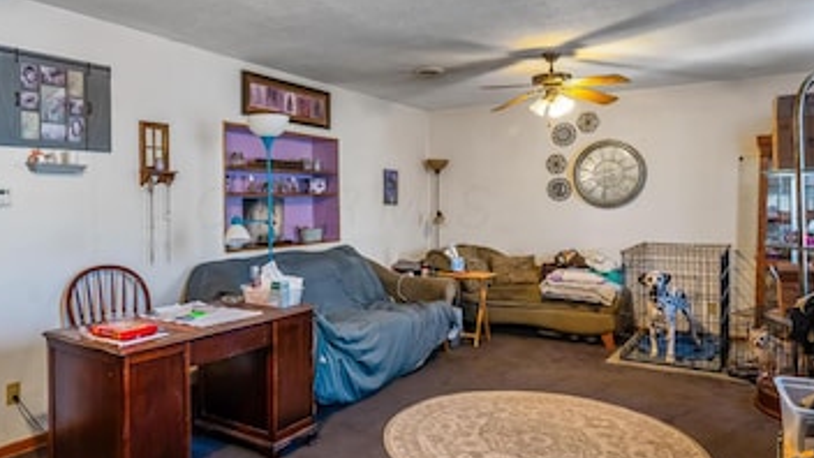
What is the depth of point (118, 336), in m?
2.516
